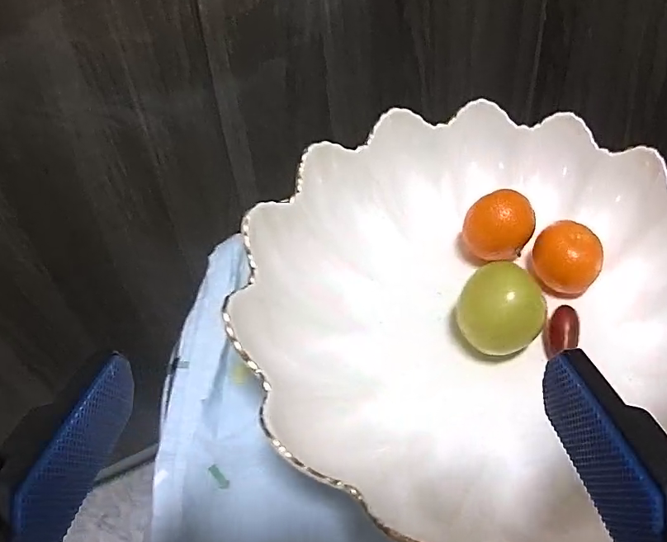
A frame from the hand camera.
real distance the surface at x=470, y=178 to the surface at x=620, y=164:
10.4 cm
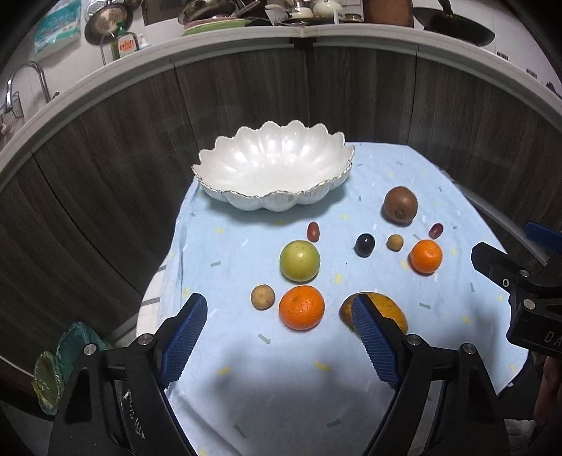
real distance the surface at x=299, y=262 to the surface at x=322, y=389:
13.7 cm
